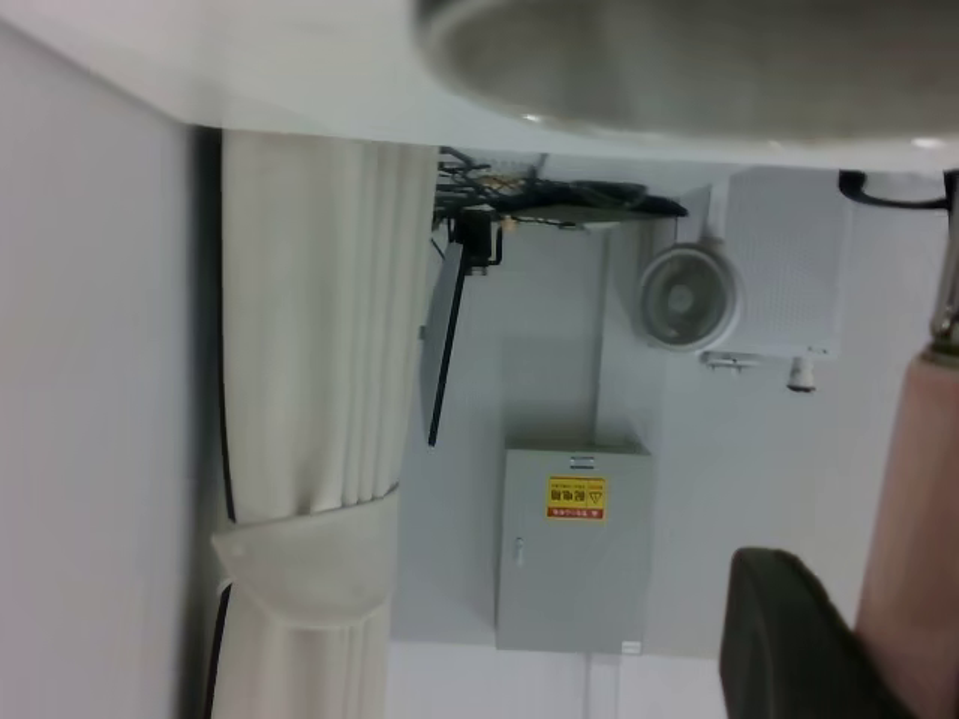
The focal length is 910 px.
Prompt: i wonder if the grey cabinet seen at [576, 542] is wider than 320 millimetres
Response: yes

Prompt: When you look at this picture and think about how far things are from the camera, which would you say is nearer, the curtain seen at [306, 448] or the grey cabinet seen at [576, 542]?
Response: The curtain, it seems.

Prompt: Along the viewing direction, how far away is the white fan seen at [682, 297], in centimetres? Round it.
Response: 280 centimetres, roughly.

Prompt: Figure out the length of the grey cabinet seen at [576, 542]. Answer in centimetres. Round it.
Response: My estimate is 87 centimetres.

